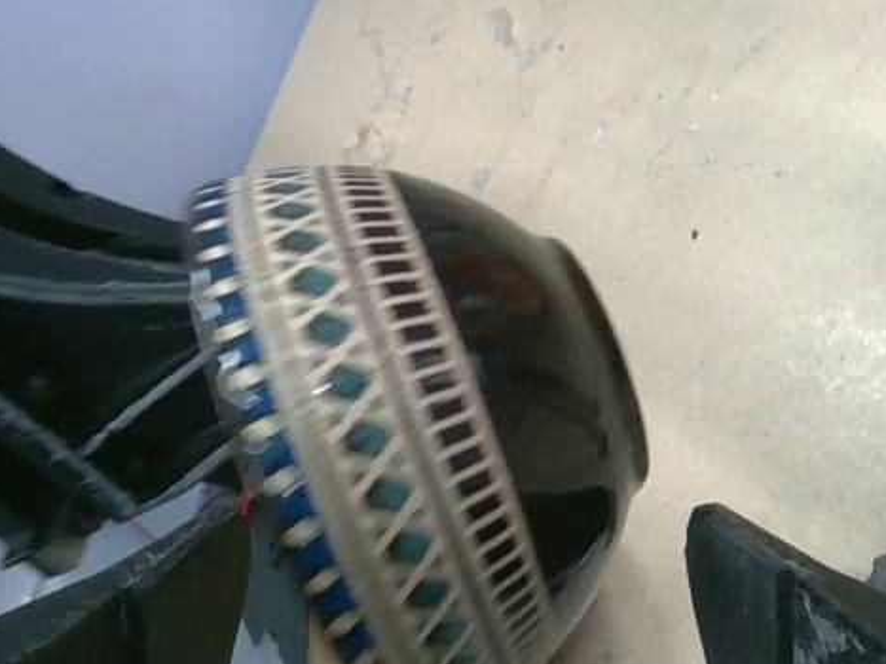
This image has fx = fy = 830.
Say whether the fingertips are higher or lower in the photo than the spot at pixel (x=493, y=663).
Higher.

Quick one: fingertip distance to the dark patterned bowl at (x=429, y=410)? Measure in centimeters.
4.3 centimeters.

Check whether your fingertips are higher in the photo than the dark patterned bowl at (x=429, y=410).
No.

